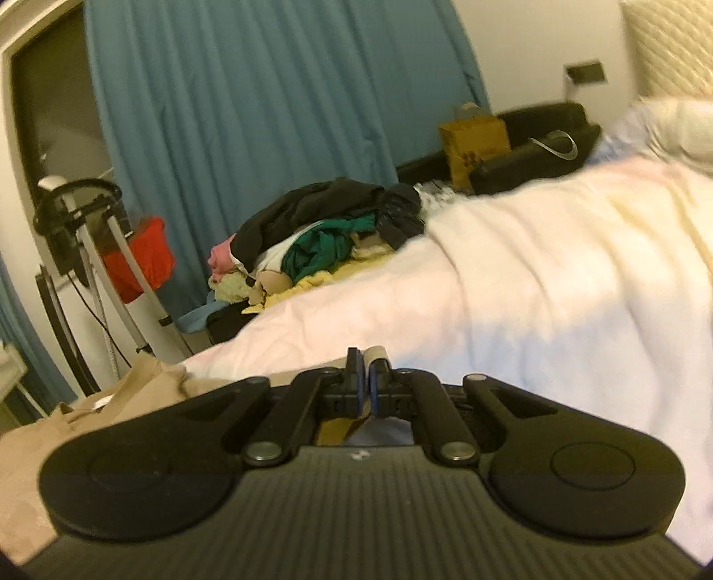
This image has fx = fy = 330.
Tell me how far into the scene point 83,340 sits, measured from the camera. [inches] approximately 46.7 in
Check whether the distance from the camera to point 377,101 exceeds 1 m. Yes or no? yes
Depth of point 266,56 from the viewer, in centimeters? approximately 111.7 cm
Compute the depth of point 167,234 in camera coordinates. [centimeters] approximately 113.6 cm
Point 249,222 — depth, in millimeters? approximately 936 mm
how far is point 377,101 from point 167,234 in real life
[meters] approximately 1.064 m
